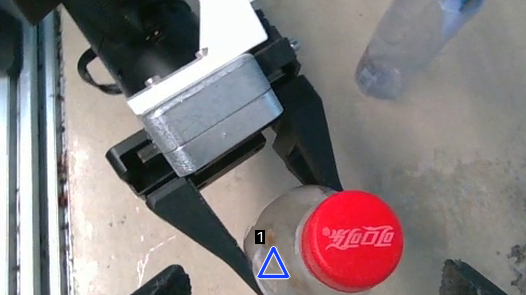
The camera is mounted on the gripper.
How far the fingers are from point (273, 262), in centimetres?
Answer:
8.4 centimetres
